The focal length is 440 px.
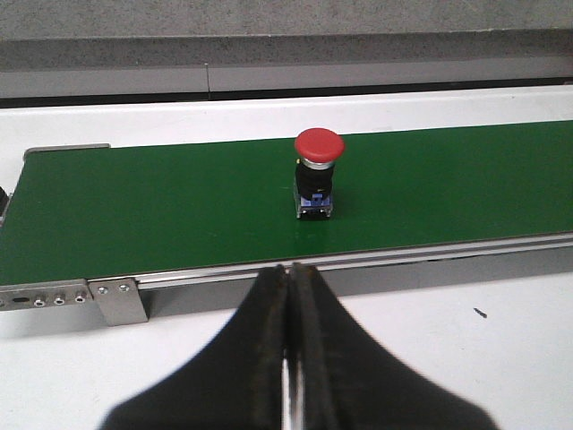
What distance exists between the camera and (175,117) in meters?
0.571

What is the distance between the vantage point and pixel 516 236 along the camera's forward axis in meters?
0.377

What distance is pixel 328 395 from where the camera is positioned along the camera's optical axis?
6.4cm

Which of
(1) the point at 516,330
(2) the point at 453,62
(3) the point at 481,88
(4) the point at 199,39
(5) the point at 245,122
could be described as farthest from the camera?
(3) the point at 481,88

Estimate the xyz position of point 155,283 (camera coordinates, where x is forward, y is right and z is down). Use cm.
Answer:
(34.4, -10.3, 6.9)

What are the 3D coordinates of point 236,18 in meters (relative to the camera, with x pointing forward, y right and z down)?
(0.559, -0.064, -0.223)

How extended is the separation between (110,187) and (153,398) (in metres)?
0.364

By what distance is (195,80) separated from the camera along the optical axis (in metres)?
0.582

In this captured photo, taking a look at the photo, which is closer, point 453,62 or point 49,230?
point 49,230

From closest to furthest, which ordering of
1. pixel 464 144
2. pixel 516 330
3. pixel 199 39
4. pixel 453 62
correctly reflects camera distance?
pixel 516 330
pixel 464 144
pixel 199 39
pixel 453 62

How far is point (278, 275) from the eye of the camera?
111 millimetres

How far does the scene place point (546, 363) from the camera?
37.5 centimetres

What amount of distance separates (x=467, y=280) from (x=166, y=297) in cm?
28.6

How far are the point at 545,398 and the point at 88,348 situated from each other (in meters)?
0.373

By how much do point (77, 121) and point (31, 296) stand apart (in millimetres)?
292

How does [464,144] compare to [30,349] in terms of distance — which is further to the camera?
[464,144]

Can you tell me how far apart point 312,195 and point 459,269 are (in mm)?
186

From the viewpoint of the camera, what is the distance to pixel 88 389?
0.342 meters

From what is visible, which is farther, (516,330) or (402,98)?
(402,98)

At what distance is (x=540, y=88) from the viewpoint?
661 millimetres

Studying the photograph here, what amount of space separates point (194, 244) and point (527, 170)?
0.326 meters

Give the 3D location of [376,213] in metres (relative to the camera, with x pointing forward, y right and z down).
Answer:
(0.389, 0.079, 0.016)

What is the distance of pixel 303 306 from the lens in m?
0.093
